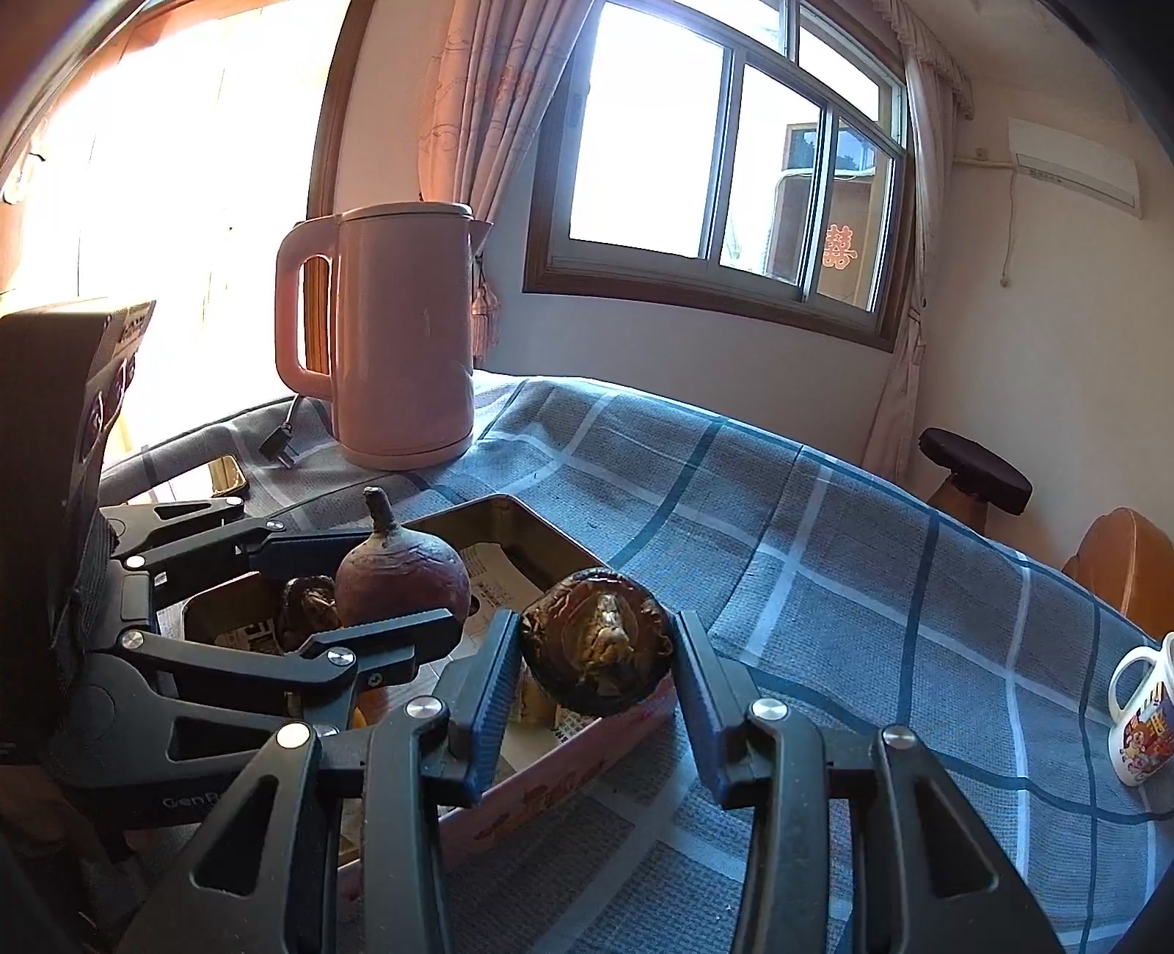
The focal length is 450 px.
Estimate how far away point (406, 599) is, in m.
0.135
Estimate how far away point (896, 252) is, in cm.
152.5
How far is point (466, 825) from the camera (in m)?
0.106
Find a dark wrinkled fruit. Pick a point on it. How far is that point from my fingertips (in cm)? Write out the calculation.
Where the fingertips would meet: at (595, 629), depth: about 12.9 cm
Dark wrinkled fruit: at (594, 652), depth: about 10.2 cm
Ahead = object depth - fingertip depth = 10.2 - 12.9 = -2.7 cm
Right of the fingertips: about -0.1 cm
Down from the fingertips: about -0.2 cm
Distance = sqrt(ahead^2 + right^2 + down^2) = sqrt((-2.7)^2 + (-0.1)^2 + (-0.2)^2) = 2.7 cm
